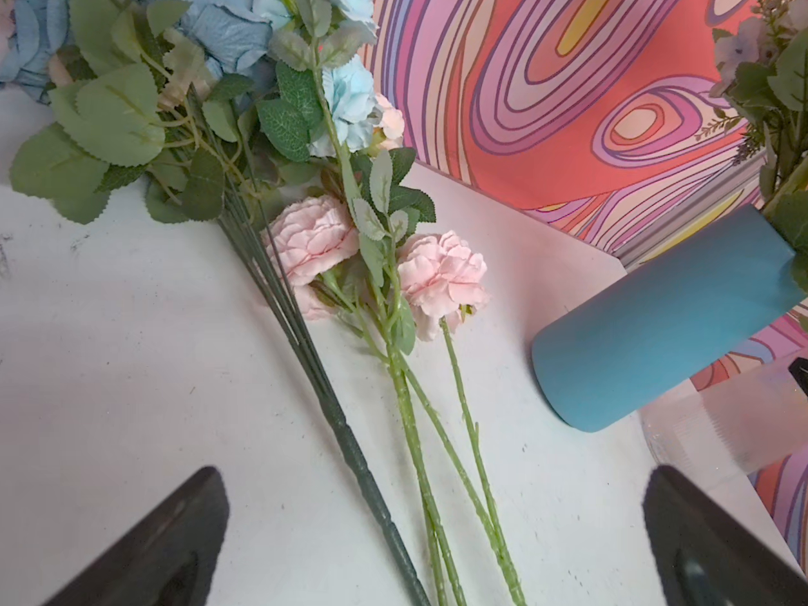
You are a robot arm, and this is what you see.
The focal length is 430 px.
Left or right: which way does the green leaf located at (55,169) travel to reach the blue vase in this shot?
Right
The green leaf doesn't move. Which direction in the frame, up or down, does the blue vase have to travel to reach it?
Up
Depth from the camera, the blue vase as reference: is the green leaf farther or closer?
Closer
